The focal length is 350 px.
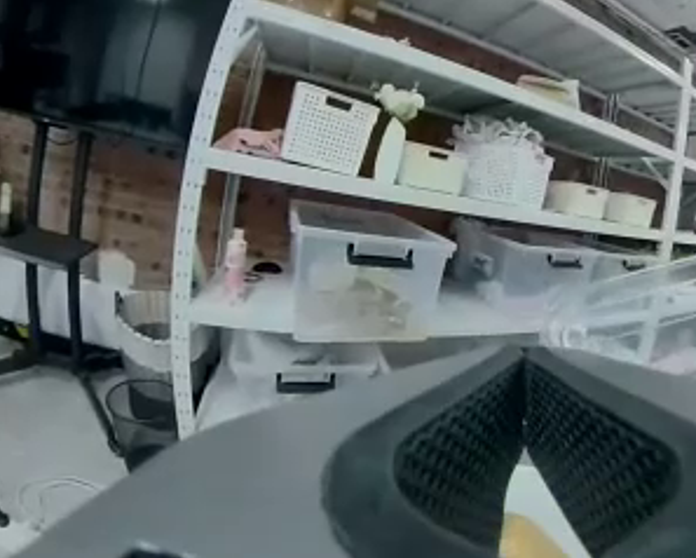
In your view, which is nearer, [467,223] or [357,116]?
[357,116]

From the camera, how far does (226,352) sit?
5.676 ft

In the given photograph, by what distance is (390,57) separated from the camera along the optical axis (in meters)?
0.932

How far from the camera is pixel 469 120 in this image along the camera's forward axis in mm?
1202

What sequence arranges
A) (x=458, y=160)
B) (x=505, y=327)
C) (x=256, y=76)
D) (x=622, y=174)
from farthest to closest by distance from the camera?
(x=622, y=174), (x=256, y=76), (x=505, y=327), (x=458, y=160)

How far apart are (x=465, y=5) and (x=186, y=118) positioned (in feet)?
3.868

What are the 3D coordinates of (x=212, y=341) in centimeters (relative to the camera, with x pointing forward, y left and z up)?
(162.1, 56.7, -26.4)

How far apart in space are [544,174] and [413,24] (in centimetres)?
101.4

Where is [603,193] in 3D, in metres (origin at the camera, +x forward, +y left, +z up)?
(1.232, -1.086, 0.335)

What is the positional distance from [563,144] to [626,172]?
743 millimetres

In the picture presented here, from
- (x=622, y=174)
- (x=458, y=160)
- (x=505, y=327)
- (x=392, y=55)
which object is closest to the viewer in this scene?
(x=392, y=55)

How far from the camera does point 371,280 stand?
95.6 centimetres

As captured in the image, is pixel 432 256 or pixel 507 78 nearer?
pixel 432 256

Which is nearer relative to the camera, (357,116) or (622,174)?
(357,116)

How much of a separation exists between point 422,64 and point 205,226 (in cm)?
111.3

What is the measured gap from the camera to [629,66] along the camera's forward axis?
3.704ft

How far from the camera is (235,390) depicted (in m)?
1.482

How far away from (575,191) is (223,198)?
1474 mm

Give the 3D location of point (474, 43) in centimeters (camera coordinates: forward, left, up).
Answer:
(147.0, -56.0, 119.5)

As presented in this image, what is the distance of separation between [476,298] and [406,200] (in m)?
0.645

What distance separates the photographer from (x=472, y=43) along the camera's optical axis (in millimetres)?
1480

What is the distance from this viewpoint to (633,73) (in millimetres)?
1179

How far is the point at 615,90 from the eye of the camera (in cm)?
146.9
